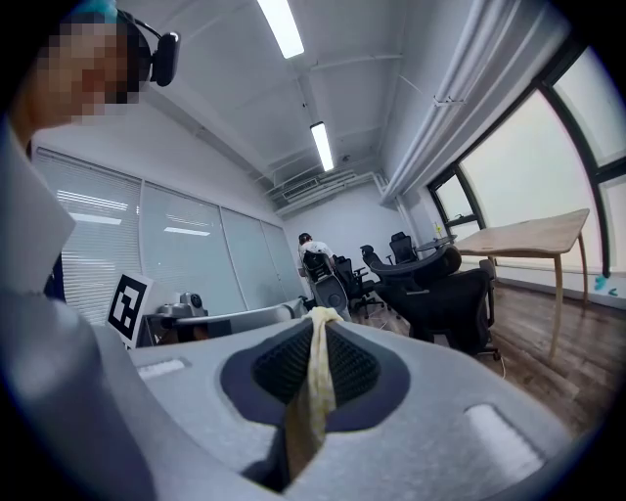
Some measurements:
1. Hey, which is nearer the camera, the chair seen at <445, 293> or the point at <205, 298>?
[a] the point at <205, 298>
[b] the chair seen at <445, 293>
[b]
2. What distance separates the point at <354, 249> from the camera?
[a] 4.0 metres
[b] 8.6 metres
[a]
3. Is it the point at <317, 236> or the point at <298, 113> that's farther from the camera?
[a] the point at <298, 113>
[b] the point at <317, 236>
[b]
